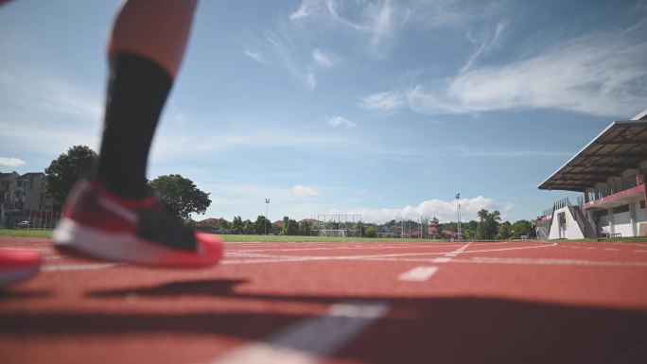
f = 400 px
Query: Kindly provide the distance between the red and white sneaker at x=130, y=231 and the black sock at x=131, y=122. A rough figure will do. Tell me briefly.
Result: approx 190 millimeters
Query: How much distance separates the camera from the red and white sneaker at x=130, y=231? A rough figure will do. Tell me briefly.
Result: Depth: 646 millimeters.
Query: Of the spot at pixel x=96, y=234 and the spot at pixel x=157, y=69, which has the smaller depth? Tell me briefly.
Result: The spot at pixel x=96, y=234, by the look of it.
